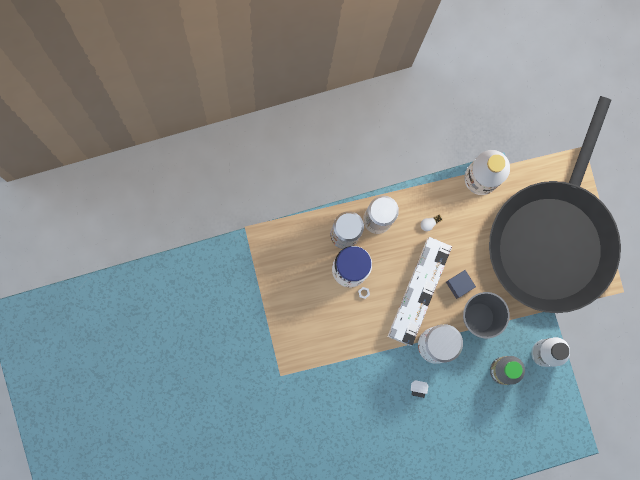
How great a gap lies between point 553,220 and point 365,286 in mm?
367

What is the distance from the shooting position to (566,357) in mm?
2331

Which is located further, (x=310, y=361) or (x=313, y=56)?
(x=313, y=56)

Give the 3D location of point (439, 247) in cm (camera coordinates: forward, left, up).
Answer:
(244.1, -21.5, -1.4)

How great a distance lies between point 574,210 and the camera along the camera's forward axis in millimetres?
2491

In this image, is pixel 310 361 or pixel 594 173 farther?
pixel 594 173

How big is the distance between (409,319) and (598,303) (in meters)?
0.960

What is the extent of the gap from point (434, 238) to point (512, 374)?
0.970 feet

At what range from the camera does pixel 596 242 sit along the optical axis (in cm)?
248.6

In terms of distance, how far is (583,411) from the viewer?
2456mm

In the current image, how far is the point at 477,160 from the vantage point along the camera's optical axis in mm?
2373

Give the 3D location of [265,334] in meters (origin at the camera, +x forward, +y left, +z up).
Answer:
(2.450, 0.099, -0.171)

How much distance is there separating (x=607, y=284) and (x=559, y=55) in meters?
1.016

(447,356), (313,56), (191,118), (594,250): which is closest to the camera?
(447,356)

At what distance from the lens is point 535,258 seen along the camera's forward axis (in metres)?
2.479

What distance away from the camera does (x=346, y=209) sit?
8.134 ft

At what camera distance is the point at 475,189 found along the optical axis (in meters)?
2.455
